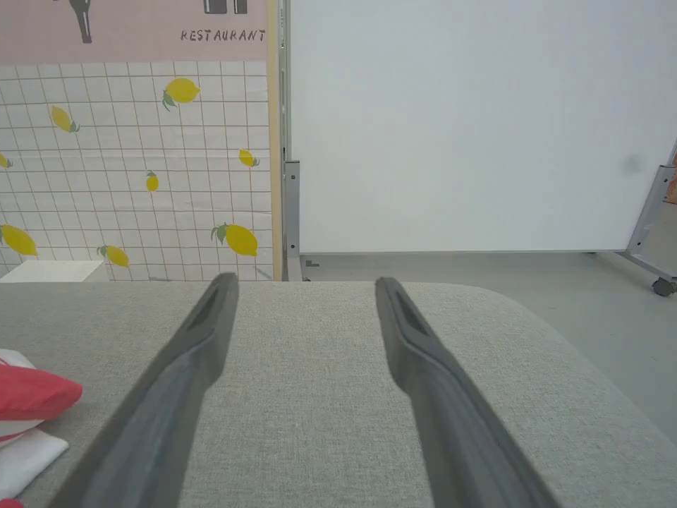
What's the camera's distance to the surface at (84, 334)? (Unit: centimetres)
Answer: 28.4 cm
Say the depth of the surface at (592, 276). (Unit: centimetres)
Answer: 126.9 cm
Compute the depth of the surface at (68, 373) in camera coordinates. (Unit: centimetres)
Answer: 24.1 cm
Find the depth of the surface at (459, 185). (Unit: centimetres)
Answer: 111.3 cm
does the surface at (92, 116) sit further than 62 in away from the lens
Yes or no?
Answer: No
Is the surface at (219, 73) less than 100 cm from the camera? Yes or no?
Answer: Yes
